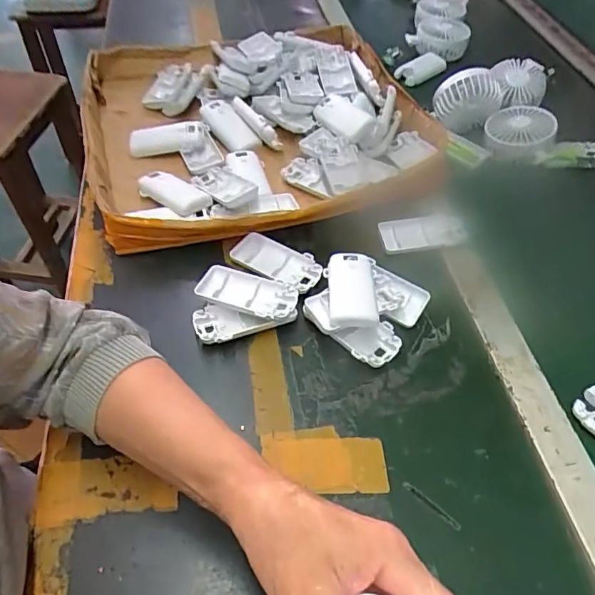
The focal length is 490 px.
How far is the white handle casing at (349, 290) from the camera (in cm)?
47.5
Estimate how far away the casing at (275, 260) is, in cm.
51.6
